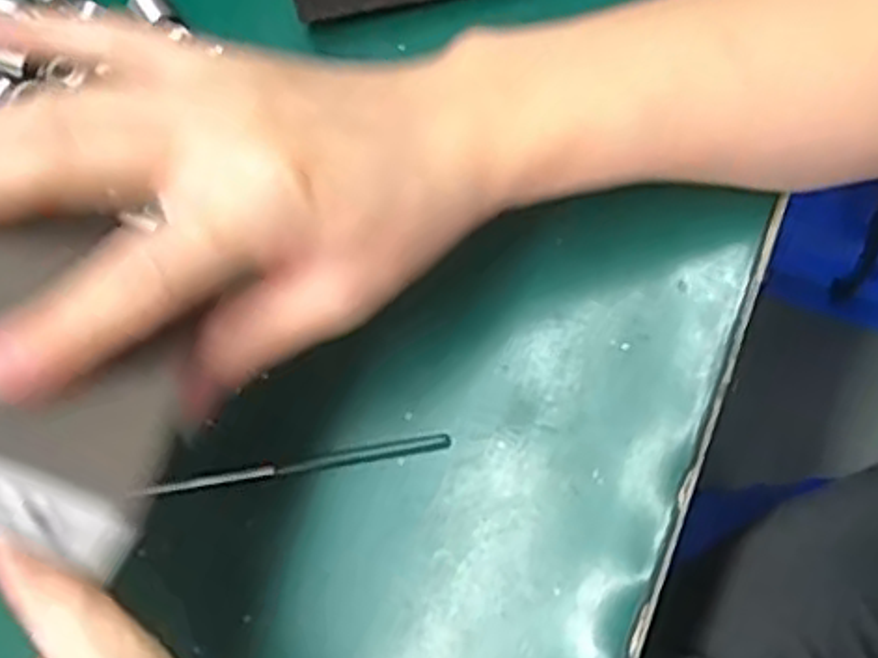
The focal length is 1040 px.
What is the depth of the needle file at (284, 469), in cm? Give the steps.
Edges: (154, 493), (453, 439)
True span ≈ 10.3 cm
Span in pixels = sqrt((453 - 154)^2 + (493 - 439)^2) = 304 px
Depth = focal length * true span / span in pixels = 1040 * 10.3 / 304 = 35.2 cm
